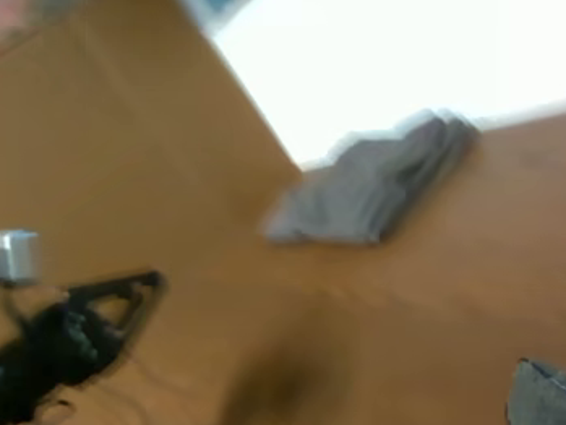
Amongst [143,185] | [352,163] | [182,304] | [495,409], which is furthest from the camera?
[143,185]

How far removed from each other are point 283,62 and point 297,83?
1.81 inches

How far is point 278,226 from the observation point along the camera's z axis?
84.0cm

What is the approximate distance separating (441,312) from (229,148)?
70.0cm

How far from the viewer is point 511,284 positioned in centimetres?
44.7

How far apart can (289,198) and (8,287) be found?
562 mm

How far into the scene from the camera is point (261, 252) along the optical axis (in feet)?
2.927

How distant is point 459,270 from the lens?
50.9 centimetres

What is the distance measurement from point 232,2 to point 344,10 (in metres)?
0.260

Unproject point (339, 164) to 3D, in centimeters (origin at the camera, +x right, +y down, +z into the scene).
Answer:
(9.0, -7.7, 86.2)

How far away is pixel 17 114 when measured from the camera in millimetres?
940

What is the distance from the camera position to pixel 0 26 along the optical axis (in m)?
1.023

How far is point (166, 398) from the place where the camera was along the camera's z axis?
0.645 meters

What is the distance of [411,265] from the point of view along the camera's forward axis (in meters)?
0.567

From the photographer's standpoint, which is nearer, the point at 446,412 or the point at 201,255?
the point at 446,412

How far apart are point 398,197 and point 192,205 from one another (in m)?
0.508

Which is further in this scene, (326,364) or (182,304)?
(182,304)

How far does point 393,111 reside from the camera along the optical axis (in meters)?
0.841

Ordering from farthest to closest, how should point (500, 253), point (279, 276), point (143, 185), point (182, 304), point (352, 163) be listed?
1. point (143, 185)
2. point (182, 304)
3. point (352, 163)
4. point (279, 276)
5. point (500, 253)

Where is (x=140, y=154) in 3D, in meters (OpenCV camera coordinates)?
(-0.283, -0.114, 1.023)

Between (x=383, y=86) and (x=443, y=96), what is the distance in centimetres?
10.1

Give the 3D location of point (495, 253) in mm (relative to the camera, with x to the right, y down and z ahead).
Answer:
(193, 38, 496)

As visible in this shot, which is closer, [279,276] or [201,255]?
[279,276]
